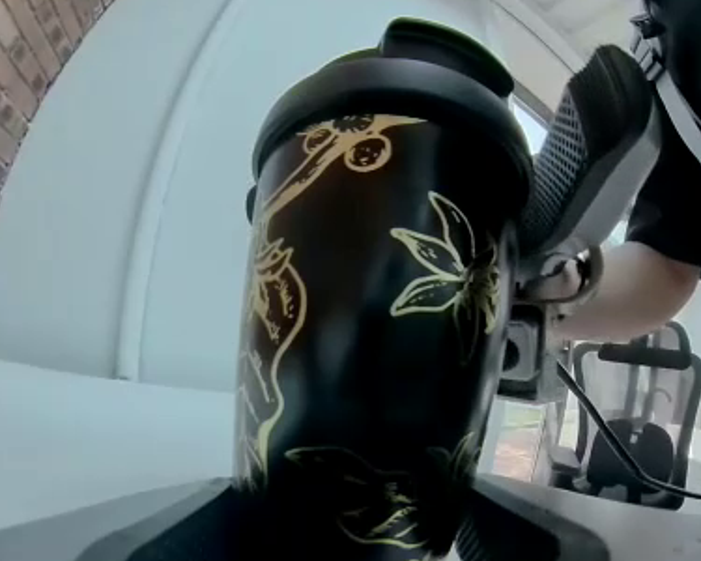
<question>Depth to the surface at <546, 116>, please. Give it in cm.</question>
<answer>168.4 cm</answer>
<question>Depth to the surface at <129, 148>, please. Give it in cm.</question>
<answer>49.3 cm</answer>
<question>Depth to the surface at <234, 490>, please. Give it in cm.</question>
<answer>7.7 cm</answer>
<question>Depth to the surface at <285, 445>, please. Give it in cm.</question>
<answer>6.3 cm</answer>
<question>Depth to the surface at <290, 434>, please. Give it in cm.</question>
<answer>6.3 cm</answer>
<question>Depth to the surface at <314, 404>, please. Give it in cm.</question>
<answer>6.3 cm</answer>
